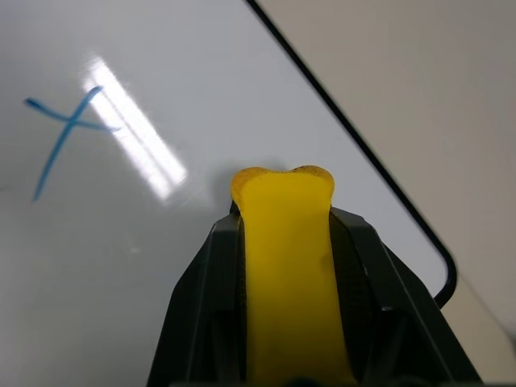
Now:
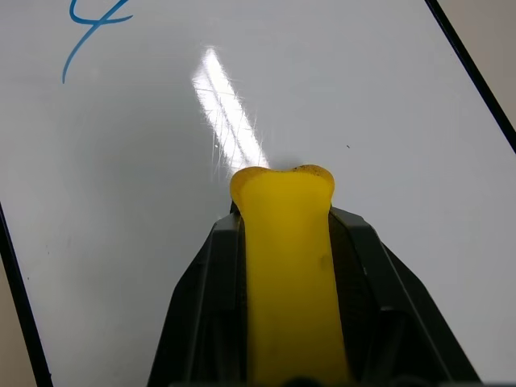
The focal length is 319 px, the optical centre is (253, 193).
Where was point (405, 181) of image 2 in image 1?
hidden
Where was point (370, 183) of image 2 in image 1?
[196, 191]
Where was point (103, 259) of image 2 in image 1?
out of view
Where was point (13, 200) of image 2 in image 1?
out of view
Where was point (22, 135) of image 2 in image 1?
out of view
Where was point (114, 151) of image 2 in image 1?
out of view
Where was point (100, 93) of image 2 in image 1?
out of view
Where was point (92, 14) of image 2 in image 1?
out of view
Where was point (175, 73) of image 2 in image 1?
out of view
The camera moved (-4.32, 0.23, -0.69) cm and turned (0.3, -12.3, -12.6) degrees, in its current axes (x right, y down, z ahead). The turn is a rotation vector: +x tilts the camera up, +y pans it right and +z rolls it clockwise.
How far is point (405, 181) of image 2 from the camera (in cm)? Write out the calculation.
In image 1: hidden, so can't triangulate
Depth ~ 13.2 cm
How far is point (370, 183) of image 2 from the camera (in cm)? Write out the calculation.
In image 1: (196, 191)
Lens distortion: small
Without the rotation = (196, 191) rotated by (-0.3, 12.3, 12.6) degrees = (266, 188)
Parallax in x = 266 - 370 = -104 px
Pixels from centre = 266 - 253 = 13 px
Depth = (focal length * move right - pixels from centre * move ahead) / parallax = (319 * (-4.32) - 13 * (-0.69)) / (-104) = (-1378.08 - (-8.97)) / (-104) = -1369.11 / (-104) = 13.2 cm
